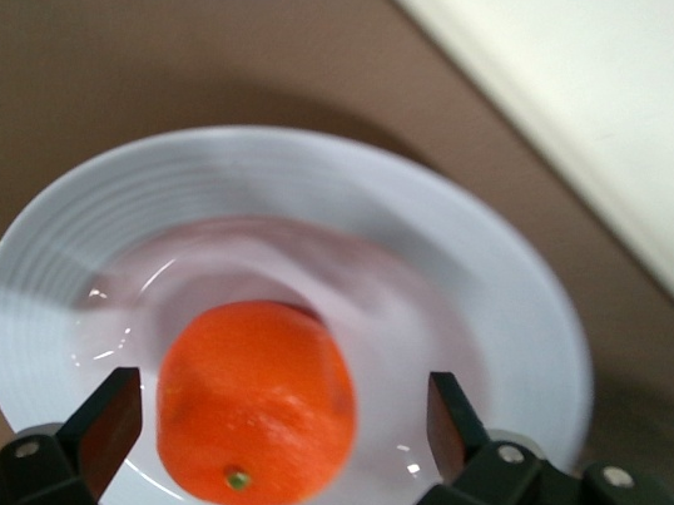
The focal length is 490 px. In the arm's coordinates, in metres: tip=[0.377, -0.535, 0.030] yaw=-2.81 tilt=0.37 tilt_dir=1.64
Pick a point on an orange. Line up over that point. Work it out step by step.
Orange: pixel (256, 402)
Where the gripper would land: (285, 398)
Gap right in the picture ≈ -0.006 m
Gap up in the picture ≈ 0.011 m
Picture right, in the arm's axes = (cos(yaw), sin(yaw)) = (cos(-2.81), sin(-2.81)) = (-0.946, -0.326)
Picture up, in the arm's axes = (-sin(yaw), cos(yaw)) = (0.326, -0.946)
Move = gap right × picture right + gap up × picture up = -0.006 × (-0.946, -0.326) + 0.011 × (0.326, -0.946) = (0.009, -0.008) m
New position = tip + move = (0.377, -0.535) + (0.009, -0.008) = (0.386, -0.543) m
Distance to move = √(0.009² + (-0.008)²) = 0.012 m
Lined up to begin with (within 0.02 m)? 0.012 < 0.02, so yes
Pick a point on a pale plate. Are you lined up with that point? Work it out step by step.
Pale plate: pixel (288, 178)
Where the gripper would land: (285, 398)
Gap right in the picture ≈ 0.003 m
Gap up in the picture ≈ 0.074 m
Picture right, in the arm's axes = (cos(yaw), sin(yaw)) = (cos(-2.81), sin(-2.81)) = (-0.946, -0.326)
Picture up, in the arm's axes = (-sin(yaw), cos(yaw)) = (0.326, -0.946)
Move = gap right × picture right + gap up × picture up = 0.003 × (-0.946, -0.326) + 0.074 × (0.326, -0.946) = (0.021, -0.071) m
New position = tip + move = (0.377, -0.535) + (0.021, -0.071) = (0.398, -0.606) m
Distance to move = √(0.021² + (-0.071)²) = 0.074 m
Lined up (within 0.02 m)? 0.074 ≥ 0.02, so no
